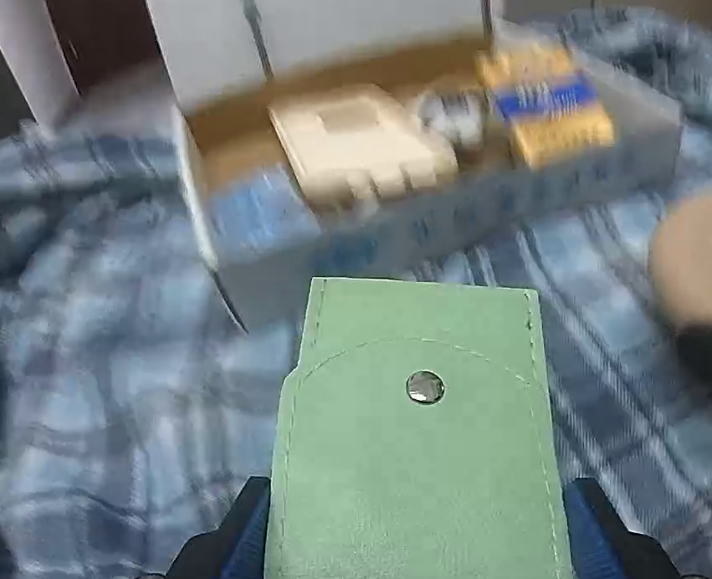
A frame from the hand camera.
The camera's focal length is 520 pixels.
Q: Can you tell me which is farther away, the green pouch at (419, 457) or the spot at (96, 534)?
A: the spot at (96, 534)
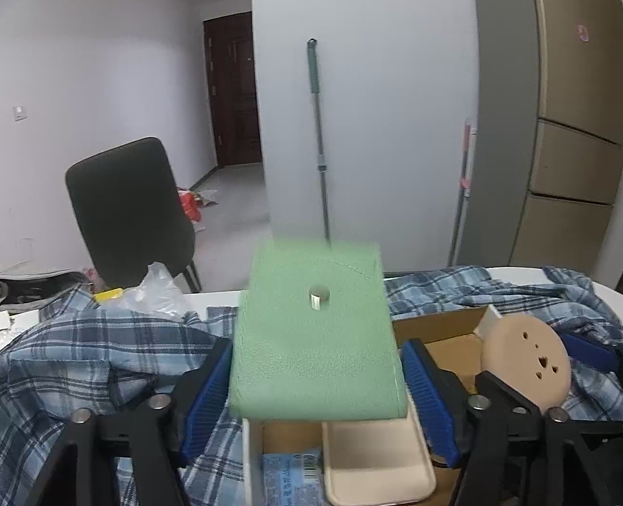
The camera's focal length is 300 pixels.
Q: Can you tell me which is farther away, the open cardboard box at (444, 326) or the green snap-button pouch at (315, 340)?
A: the open cardboard box
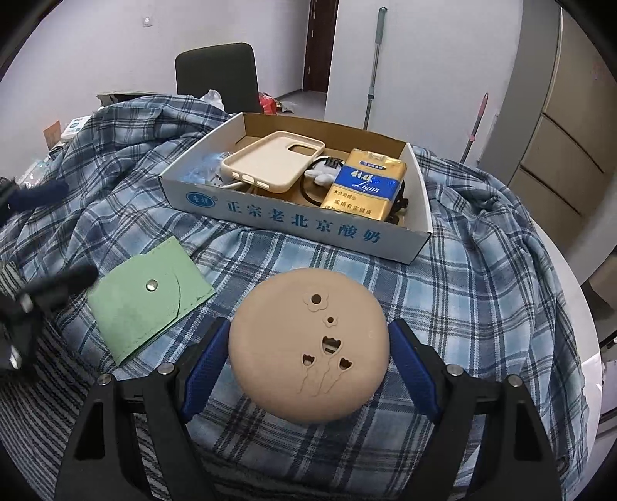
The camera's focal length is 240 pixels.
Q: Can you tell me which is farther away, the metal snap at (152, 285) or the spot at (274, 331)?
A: the metal snap at (152, 285)
